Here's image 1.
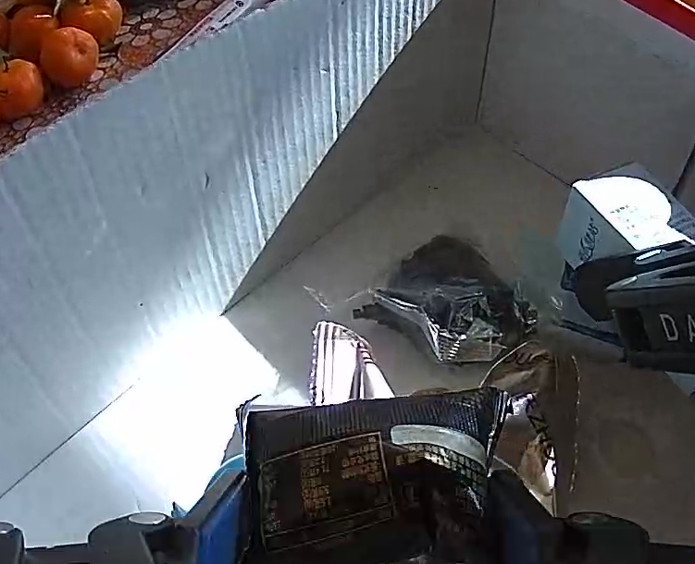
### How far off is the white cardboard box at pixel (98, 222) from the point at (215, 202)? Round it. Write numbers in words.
four centimetres

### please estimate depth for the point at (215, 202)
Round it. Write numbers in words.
twenty-one centimetres

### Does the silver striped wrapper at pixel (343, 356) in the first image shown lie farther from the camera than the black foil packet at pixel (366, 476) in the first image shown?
yep

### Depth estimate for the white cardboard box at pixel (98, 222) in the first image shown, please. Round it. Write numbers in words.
eighteen centimetres

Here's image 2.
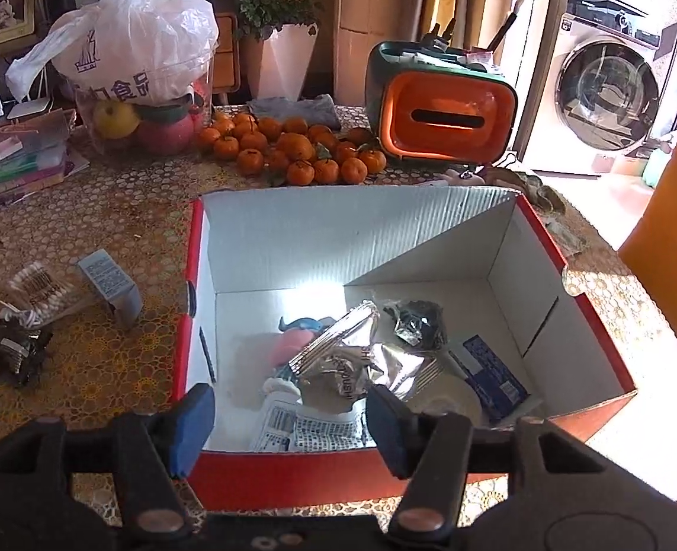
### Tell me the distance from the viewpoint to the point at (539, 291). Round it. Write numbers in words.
thirty-four centimetres

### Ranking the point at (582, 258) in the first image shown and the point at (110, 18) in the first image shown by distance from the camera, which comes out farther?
the point at (110, 18) in the first image shown

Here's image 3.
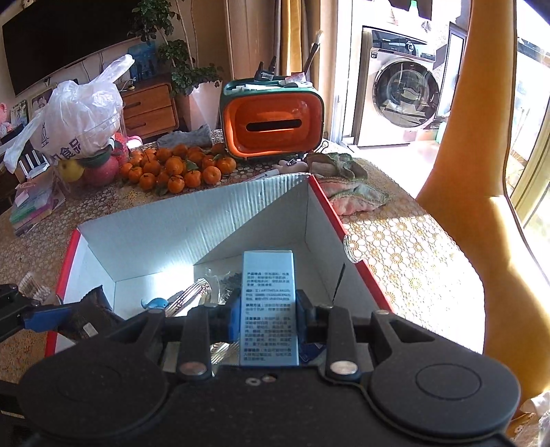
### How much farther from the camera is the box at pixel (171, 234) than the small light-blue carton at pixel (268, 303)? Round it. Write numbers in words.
fifteen centimetres

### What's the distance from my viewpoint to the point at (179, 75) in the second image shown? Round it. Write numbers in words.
forty-nine centimetres

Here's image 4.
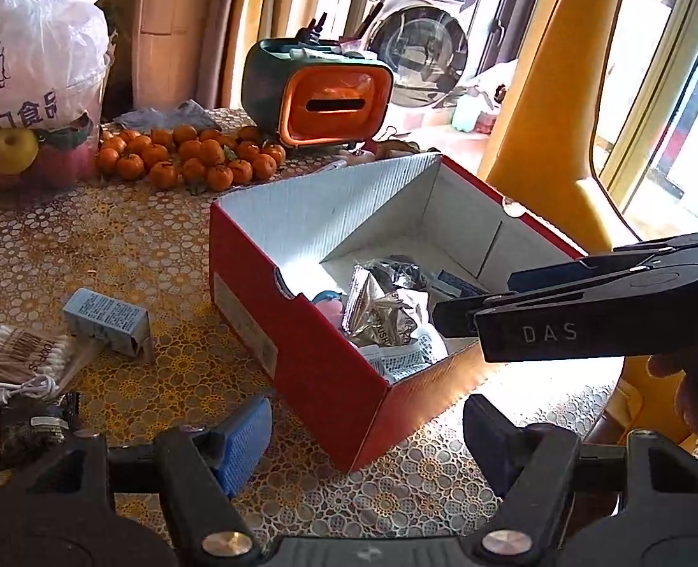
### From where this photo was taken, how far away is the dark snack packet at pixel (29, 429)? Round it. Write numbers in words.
twenty-six centimetres

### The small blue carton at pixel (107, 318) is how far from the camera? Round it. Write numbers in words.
thirty-five centimetres

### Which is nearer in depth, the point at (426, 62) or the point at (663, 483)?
the point at (663, 483)

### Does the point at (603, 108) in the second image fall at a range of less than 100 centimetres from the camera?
nope

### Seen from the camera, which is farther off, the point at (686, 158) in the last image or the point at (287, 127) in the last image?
the point at (686, 158) in the last image

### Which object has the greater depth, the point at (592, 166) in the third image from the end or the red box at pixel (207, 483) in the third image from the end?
the point at (592, 166) in the third image from the end

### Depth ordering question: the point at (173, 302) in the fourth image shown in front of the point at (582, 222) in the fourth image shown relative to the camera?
yep

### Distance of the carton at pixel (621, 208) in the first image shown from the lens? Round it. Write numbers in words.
twenty centimetres

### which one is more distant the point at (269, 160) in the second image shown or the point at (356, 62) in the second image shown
the point at (356, 62) in the second image shown

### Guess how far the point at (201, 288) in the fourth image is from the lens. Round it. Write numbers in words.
forty-four centimetres

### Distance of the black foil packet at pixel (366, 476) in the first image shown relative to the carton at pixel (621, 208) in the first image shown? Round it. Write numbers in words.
twelve centimetres

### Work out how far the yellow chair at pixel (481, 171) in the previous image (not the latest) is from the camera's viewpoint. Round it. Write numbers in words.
thirty-seven centimetres

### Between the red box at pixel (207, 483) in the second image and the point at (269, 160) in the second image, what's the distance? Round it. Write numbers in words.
forty-two centimetres

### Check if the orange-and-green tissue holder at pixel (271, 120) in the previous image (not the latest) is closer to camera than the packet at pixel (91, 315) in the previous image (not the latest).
nope

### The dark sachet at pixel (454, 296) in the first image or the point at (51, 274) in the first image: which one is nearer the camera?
the point at (51, 274) in the first image

